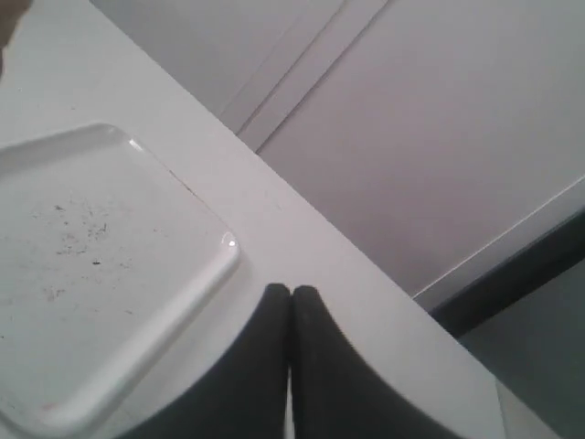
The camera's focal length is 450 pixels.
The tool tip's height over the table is 21.3 cm.
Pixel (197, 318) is 0.0 cm above the table.
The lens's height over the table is 28.8 cm.
